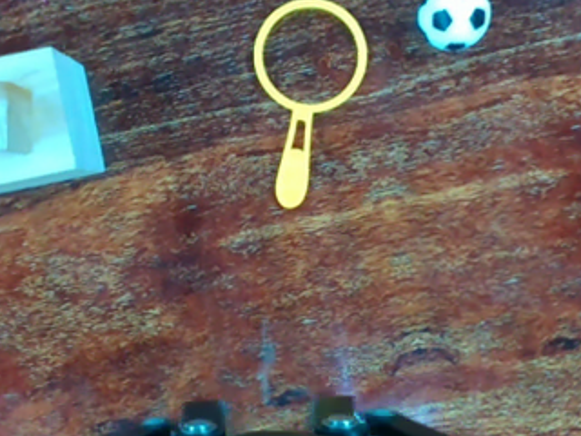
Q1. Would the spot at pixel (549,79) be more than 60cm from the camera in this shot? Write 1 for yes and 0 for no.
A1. 0

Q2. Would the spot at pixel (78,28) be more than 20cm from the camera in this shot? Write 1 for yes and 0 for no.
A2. 1

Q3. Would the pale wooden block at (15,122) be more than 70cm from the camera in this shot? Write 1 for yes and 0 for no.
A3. 0

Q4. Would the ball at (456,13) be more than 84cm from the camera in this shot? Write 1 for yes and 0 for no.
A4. 0

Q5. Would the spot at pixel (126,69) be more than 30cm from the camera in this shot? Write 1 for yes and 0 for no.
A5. 1

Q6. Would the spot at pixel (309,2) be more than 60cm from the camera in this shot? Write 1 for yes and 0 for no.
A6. 0

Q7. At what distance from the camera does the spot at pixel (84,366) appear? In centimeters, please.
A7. 42.9

